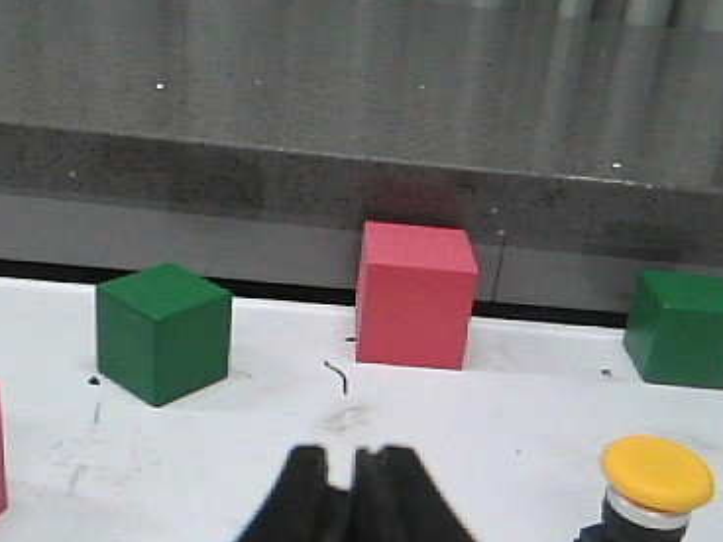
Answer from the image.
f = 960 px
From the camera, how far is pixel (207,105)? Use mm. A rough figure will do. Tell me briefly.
It's 616 mm away.

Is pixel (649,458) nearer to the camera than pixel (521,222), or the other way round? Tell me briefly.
Pixel (649,458) is in front.

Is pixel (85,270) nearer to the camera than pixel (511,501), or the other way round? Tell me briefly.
Pixel (511,501) is closer.

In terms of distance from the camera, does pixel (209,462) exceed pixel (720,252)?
No.

